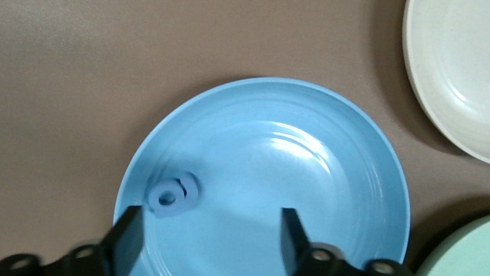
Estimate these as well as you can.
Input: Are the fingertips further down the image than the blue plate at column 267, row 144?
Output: Yes
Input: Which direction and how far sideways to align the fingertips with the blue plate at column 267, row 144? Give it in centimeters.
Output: Right by 3.5 cm
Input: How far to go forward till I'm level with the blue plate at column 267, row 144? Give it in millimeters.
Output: About 60 mm
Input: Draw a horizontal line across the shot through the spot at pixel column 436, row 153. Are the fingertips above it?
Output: No
